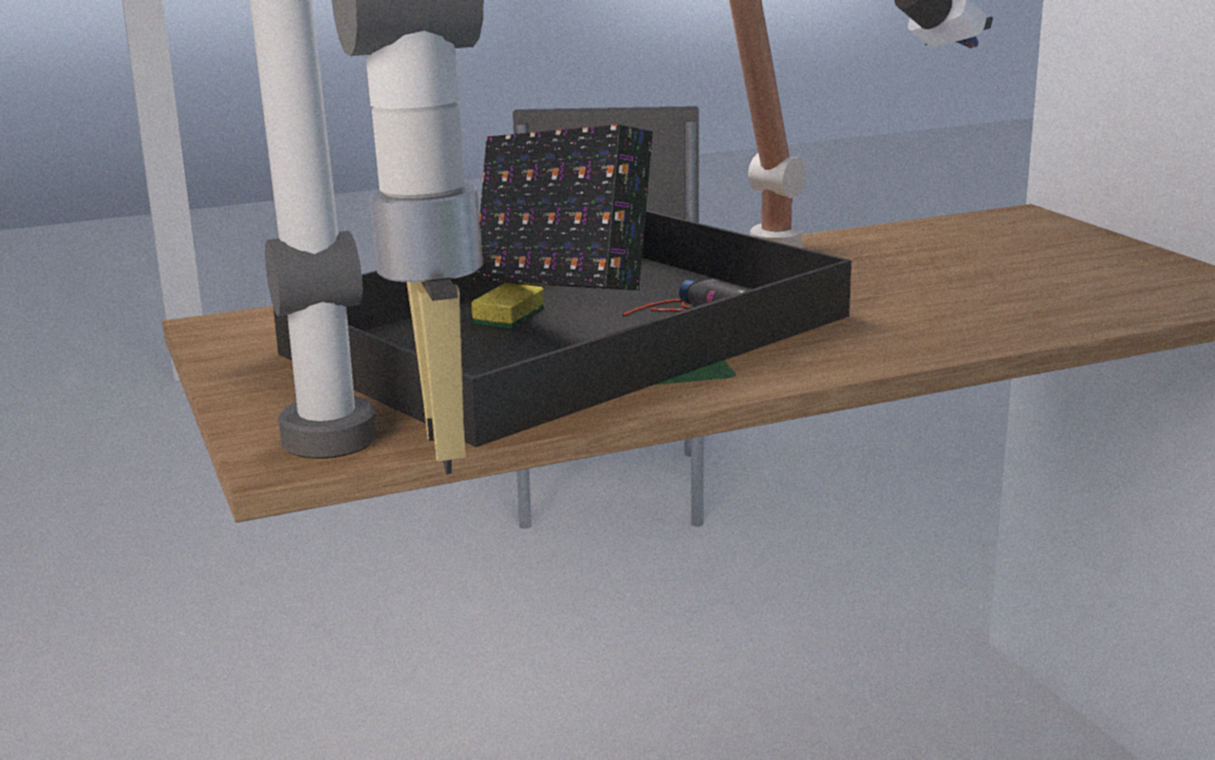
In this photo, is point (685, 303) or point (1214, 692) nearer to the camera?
point (685, 303)

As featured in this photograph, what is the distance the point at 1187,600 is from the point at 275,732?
150.0 cm

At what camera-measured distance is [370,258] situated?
5.23 metres

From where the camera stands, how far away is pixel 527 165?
1801 mm

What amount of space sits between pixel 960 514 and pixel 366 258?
273.5 centimetres

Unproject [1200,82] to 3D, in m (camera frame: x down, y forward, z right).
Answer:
(-0.414, 1.998, 0.825)

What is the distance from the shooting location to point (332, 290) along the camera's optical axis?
4.619ft

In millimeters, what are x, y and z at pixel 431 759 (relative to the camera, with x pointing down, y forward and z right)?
(628, 2378, -292)

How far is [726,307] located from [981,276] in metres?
0.50

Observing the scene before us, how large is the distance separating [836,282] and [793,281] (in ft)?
0.28

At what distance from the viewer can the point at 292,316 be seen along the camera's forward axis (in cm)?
142.7

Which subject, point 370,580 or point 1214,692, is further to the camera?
point 370,580

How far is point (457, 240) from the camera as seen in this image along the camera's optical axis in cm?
94.3

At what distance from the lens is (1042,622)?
2.52 meters

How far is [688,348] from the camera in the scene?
1653mm

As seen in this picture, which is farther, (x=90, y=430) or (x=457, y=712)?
(x=90, y=430)

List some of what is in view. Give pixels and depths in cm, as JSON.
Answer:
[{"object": "sponge", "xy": [508, 305], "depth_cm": 180.9}]

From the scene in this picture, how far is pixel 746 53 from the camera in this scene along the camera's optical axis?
1.98m
